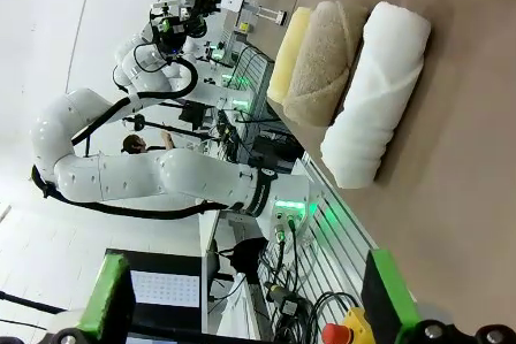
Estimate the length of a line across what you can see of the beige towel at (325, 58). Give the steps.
Actual size ≈ 20.2 cm
Opposite edges: (305, 123), (342, 5)
Size in the image = √((342 - 305)² + (123 - 5)²) = 124 px
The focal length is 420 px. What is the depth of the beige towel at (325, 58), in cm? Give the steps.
Distance from the camera = focal length · actual size / size in the image = 420 · 20.2 / 124 = 68.4 cm
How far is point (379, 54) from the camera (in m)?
0.460
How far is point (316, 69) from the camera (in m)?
0.658
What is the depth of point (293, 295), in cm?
98.2
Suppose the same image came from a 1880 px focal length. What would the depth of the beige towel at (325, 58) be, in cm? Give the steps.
Distance from the camera = focal length · actual size / size in the image = 1880 · 20.2 / 124 = 306.3 cm
